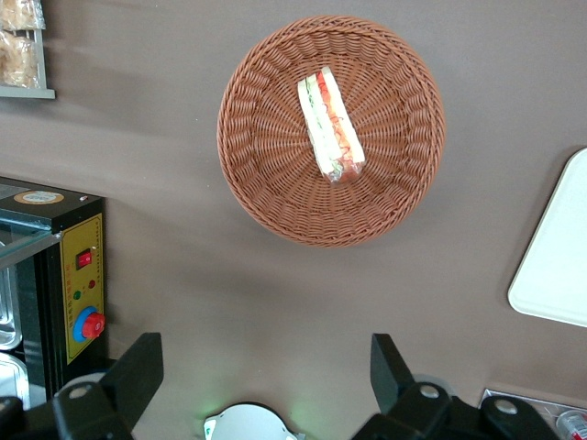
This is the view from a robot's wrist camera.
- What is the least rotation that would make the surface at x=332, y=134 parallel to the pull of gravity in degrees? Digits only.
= 45
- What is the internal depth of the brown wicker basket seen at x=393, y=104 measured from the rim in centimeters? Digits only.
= 4.4
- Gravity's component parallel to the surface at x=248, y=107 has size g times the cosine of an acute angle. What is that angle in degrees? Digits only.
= 32
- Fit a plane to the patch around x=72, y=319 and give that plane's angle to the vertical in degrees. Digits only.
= 7
